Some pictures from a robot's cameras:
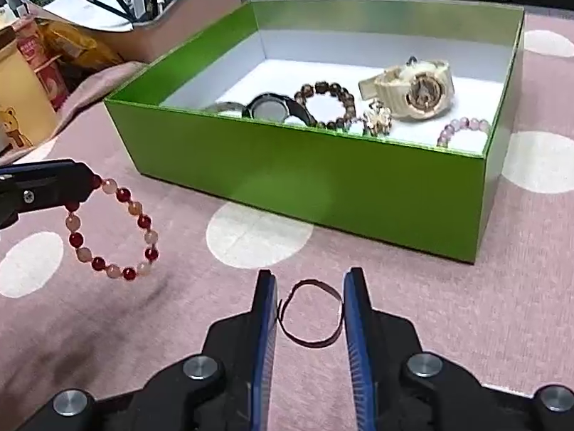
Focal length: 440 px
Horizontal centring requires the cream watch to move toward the left.
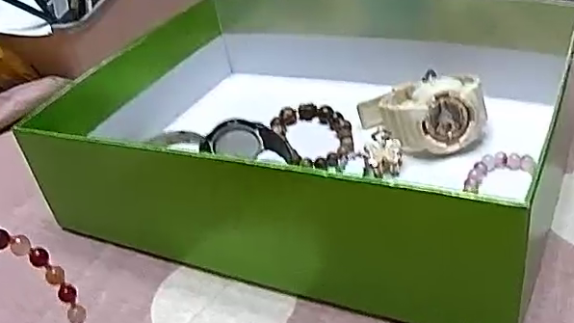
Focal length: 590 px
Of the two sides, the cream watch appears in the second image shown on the right.
